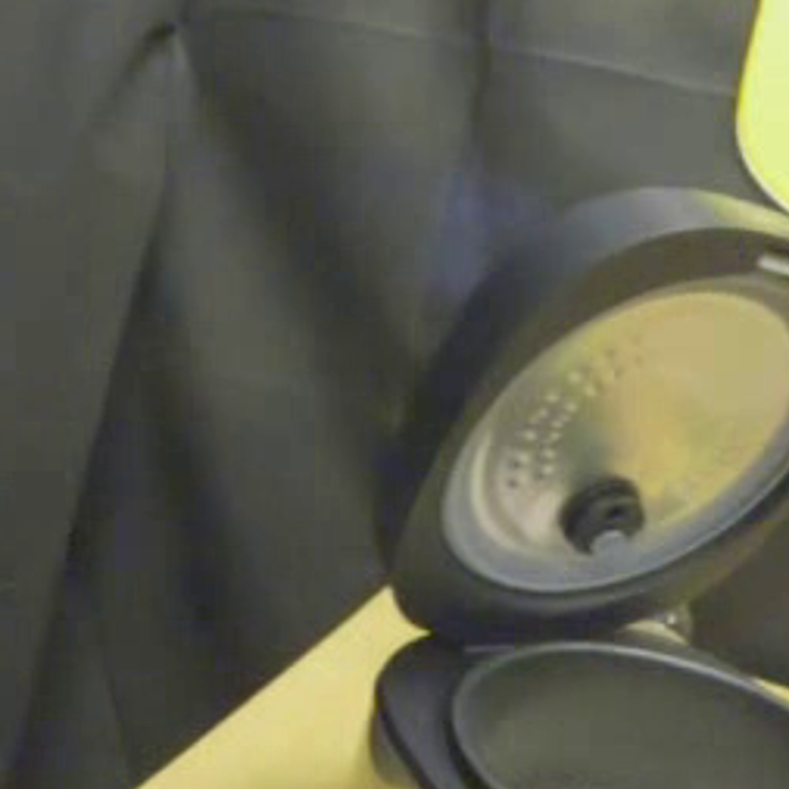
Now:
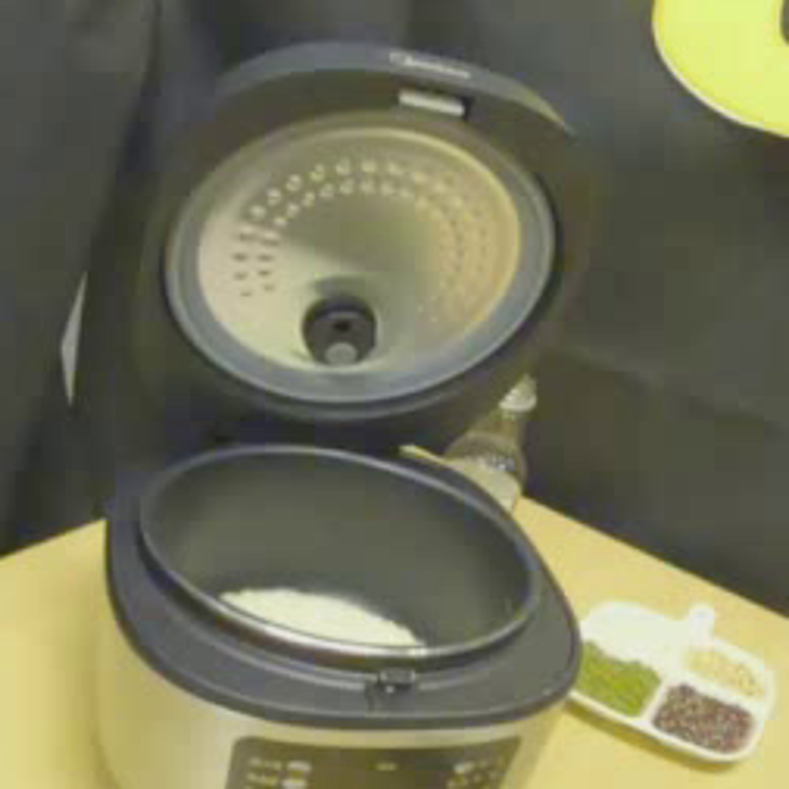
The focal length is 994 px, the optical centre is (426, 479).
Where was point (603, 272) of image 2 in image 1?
hidden
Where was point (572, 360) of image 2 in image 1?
hidden
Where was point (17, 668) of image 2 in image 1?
out of view
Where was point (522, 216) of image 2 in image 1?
out of view
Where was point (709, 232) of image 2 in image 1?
out of view
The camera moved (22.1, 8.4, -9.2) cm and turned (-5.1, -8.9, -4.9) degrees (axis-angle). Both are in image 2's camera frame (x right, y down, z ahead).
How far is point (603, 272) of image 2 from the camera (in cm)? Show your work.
Same point in image 1: hidden, so can't triangulate
Estimated depth ≈ 94.8 cm
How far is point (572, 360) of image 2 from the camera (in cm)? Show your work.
Same point in image 1: hidden, so can't triangulate
Estimated depth ≈ 99.0 cm
